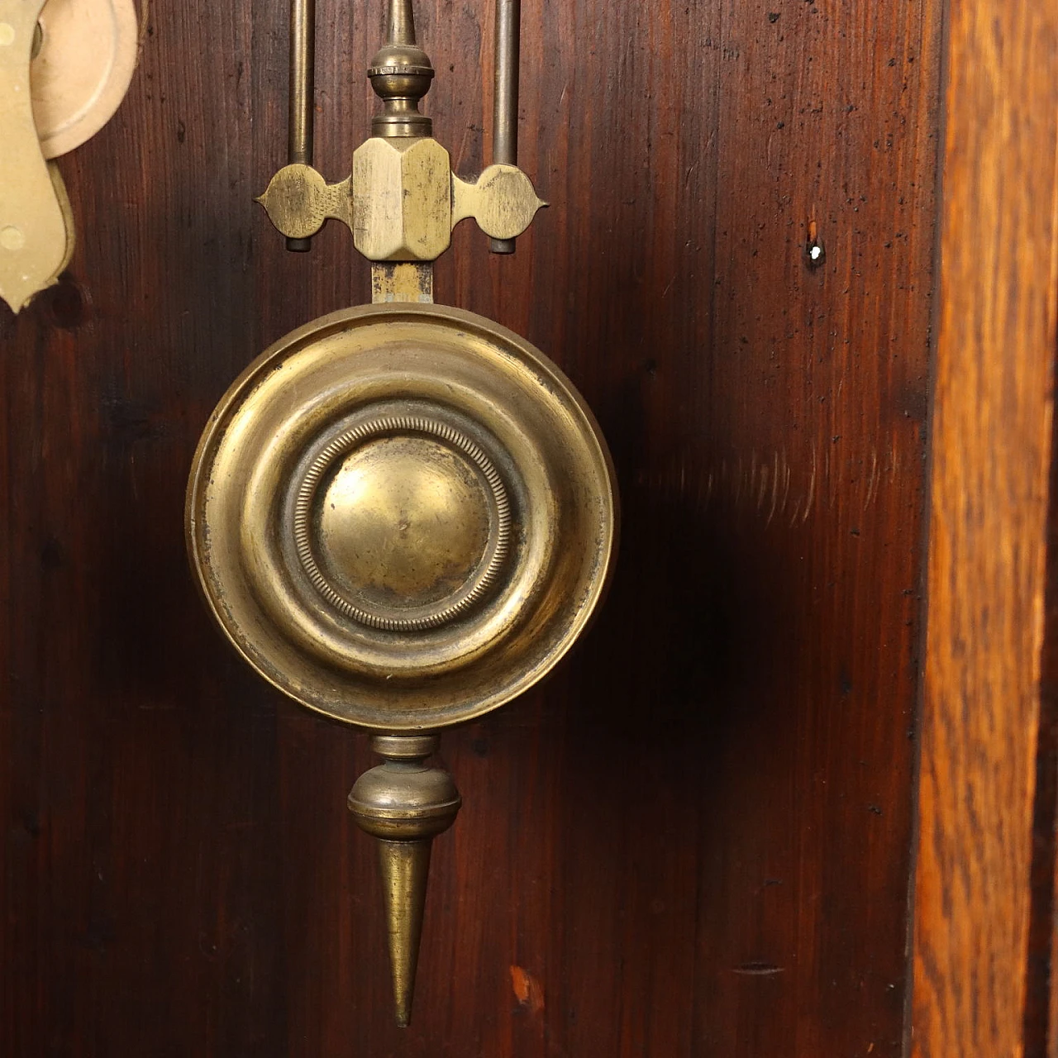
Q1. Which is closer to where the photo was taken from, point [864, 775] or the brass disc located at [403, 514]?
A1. brass disc located at [403, 514]

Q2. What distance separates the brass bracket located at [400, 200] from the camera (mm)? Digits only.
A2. 434

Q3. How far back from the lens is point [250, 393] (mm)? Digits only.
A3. 426

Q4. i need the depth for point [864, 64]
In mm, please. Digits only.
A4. 469

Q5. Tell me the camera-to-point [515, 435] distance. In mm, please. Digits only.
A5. 421

